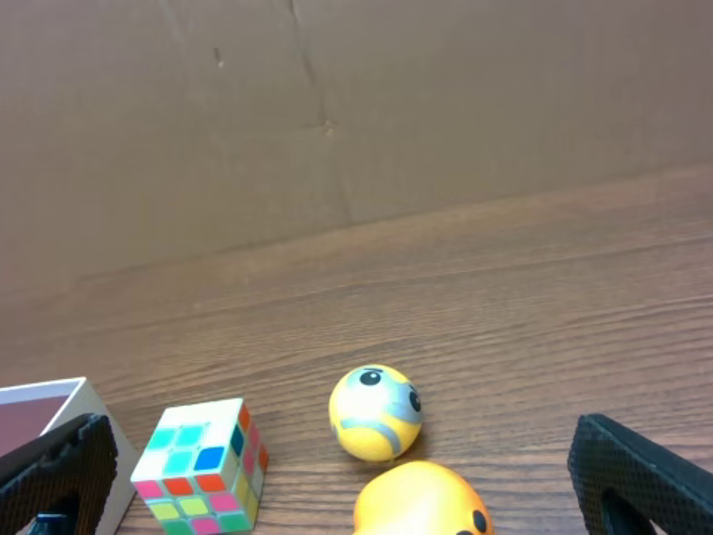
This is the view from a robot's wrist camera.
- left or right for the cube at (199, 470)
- left
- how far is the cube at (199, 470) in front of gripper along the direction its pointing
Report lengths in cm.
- approximately 12.0 centimetres
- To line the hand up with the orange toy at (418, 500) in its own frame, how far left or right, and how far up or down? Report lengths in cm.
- right: 3.6 centimetres and down: 11.0 centimetres
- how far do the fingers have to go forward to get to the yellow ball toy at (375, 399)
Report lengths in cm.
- approximately 15.1 centimetres
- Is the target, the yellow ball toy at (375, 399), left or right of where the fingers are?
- right
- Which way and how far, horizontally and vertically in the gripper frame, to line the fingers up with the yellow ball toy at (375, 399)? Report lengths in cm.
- right: 2.2 centimetres and down: 11.5 centimetres
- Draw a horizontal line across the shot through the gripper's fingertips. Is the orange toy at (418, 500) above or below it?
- below
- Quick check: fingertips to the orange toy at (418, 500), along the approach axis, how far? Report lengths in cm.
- approximately 7.8 centimetres
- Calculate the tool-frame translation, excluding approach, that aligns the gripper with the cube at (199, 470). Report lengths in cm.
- left: 7.5 centimetres and down: 14.0 centimetres
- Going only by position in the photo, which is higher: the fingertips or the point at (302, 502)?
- the fingertips
